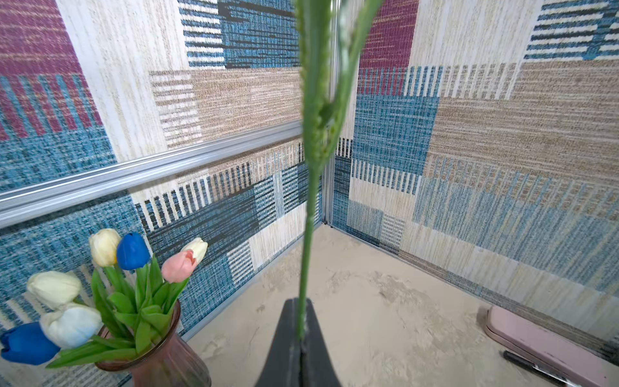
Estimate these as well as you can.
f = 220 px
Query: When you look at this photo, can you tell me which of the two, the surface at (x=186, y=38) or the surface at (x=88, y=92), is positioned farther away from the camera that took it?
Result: The surface at (x=186, y=38)
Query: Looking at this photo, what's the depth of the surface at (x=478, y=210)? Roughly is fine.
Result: Roughly 538 mm
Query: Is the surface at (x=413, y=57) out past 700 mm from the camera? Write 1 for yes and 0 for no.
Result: 0
